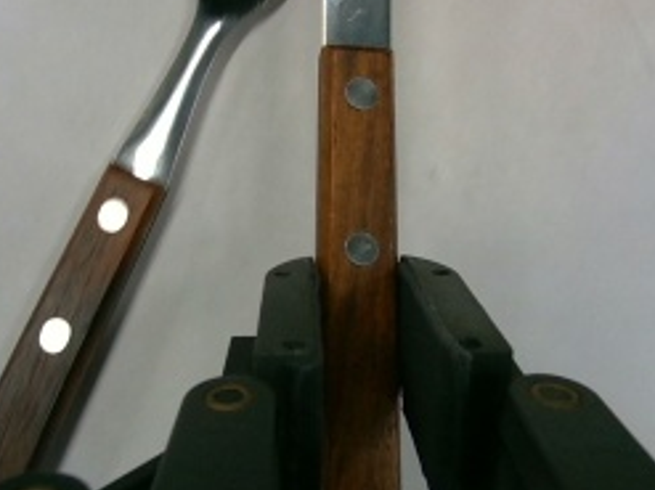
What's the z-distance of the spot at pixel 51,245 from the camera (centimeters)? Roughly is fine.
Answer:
Looks like 12 centimeters.
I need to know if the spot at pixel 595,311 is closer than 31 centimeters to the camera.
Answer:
yes
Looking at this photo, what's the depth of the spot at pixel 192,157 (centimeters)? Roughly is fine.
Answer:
13 centimeters, roughly.
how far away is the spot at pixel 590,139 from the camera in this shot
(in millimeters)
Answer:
142 millimeters from the camera.
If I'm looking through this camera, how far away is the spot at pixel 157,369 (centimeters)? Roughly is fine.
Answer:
12 centimeters from the camera.
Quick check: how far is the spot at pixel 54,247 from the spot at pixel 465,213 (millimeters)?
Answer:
93 millimeters or so.
